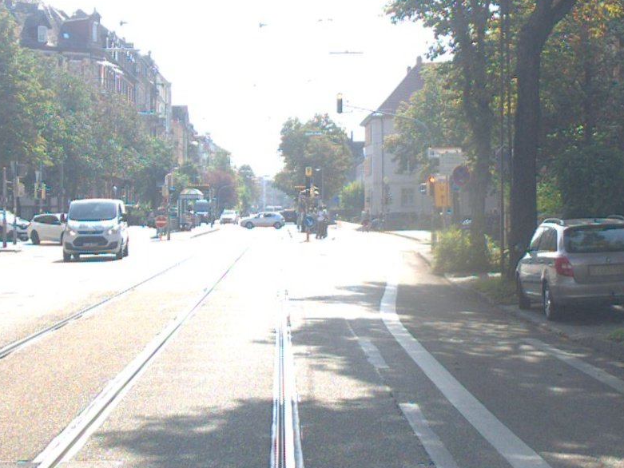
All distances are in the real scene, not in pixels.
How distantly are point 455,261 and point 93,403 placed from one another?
25866 mm

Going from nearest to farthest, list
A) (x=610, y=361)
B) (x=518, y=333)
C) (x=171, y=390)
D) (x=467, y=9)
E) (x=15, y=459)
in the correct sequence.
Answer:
(x=15, y=459) → (x=171, y=390) → (x=610, y=361) → (x=518, y=333) → (x=467, y=9)

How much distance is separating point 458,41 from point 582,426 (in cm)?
2557

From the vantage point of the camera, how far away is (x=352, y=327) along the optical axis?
17488 millimetres

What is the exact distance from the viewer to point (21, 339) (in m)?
15.8

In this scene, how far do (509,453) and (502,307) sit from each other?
1485 centimetres

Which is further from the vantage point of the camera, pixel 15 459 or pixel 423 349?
pixel 423 349

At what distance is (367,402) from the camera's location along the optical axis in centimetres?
1054

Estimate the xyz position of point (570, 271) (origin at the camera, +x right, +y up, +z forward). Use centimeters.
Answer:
(392, -55, 1960)

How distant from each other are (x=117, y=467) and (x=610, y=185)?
3102 centimetres

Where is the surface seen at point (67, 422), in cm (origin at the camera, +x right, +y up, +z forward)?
(-177, -130, 936)

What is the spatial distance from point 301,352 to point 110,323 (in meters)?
4.49

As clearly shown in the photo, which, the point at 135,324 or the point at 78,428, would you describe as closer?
the point at 78,428

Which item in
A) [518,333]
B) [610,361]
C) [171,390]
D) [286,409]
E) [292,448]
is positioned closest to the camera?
[292,448]

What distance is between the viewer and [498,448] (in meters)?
8.51

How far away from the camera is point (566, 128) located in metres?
39.6

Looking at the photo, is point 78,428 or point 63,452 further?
point 78,428

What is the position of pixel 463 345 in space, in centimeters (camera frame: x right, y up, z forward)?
(181, -128, 1555)

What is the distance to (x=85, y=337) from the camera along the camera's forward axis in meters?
15.8

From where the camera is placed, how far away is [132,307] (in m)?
21.0

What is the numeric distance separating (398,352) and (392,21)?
25.1m

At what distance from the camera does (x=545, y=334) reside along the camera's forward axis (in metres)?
17.8

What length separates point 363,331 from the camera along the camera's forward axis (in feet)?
55.5
